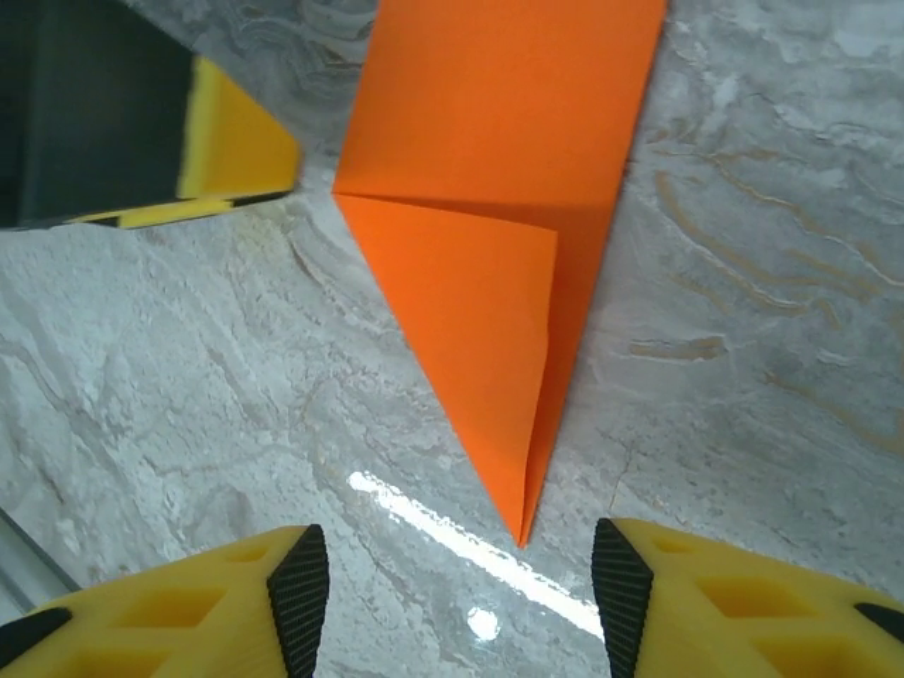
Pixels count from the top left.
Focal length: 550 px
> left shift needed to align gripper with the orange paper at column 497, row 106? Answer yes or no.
No.
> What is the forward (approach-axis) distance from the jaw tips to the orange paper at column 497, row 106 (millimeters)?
122
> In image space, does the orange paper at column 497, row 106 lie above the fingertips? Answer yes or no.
Yes.
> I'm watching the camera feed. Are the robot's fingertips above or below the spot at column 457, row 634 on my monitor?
Above.
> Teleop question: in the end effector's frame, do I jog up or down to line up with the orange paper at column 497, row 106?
up
